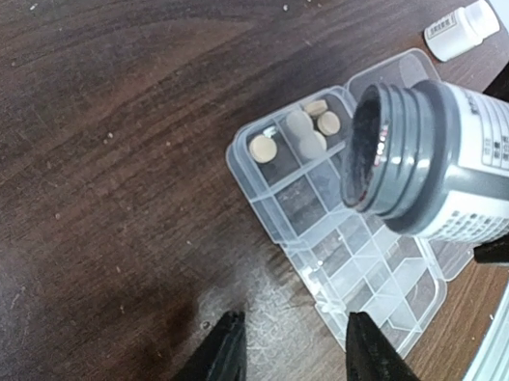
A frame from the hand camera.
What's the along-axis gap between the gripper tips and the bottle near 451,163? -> Roughly 7 mm.
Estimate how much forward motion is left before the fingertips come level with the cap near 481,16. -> 168 mm from the fingertips.
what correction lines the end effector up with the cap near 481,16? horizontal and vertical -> Slide 140 mm to the right and 102 mm up.
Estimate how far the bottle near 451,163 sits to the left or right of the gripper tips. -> 39 mm to the right to line up with the bottle near 451,163.
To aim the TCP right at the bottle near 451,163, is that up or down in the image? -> Shift up, then it points at the bottle near 451,163.
